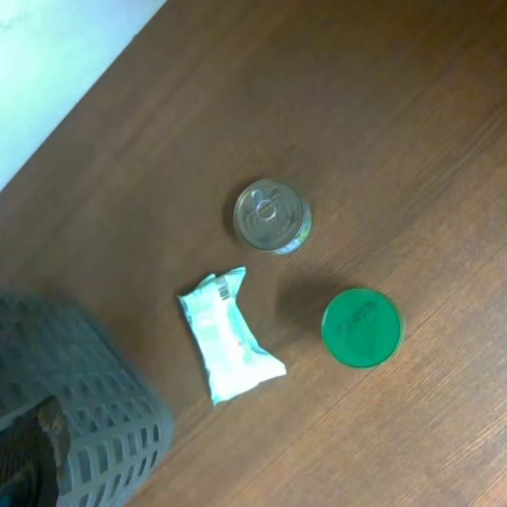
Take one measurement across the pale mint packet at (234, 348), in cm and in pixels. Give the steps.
Real size ≈ 12.2 cm
Endpoints: (205, 277), (250, 388)
Apparent size = √((250 − 205)² + (388 − 277)²) = 120 px
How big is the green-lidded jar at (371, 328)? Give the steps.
Real size ≈ 6.7 cm
Endpoints: (321, 328), (403, 328)
Apparent size = 403 − 321 = 82 px
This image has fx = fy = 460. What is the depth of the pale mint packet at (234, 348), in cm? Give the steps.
Distance from the camera = focal length × real size / apparent size = 460 × 12.2 / 120 = 46.8 cm
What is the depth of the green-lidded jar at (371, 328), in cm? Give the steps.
Distance from the camera = focal length × real size / apparent size = 460 × 6.7 / 82 = 37.6 cm
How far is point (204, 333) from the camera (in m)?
0.460
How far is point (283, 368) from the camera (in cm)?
46.5
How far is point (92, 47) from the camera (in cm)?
55.1
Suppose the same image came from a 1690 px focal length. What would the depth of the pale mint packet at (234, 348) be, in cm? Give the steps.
Distance from the camera = focal length × real size / apparent size = 1690 × 12.2 / 120 = 171.8 cm
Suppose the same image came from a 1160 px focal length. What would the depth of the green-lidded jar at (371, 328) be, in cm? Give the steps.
Distance from the camera = focal length × real size / apparent size = 1160 × 6.7 / 82 = 94.8 cm
